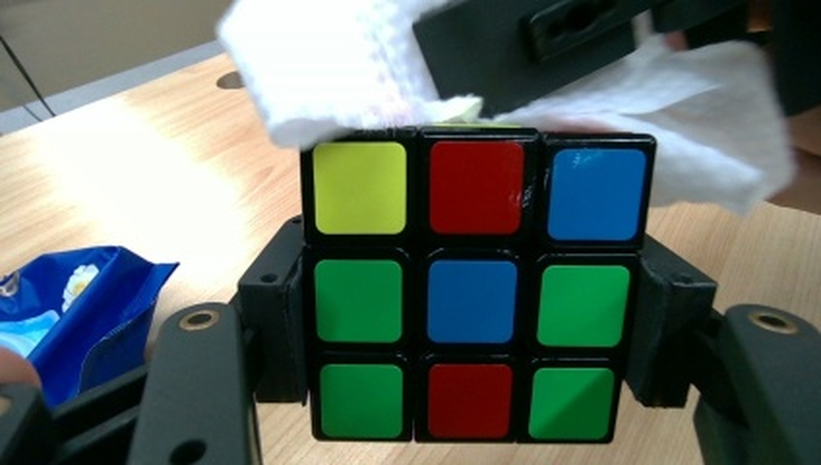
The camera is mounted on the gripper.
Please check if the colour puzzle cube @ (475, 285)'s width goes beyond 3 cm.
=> Yes.
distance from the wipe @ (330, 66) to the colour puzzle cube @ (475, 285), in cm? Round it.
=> 5 cm.
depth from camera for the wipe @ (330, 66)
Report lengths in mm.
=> 87 mm.
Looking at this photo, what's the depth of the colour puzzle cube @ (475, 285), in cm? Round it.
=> 8 cm.
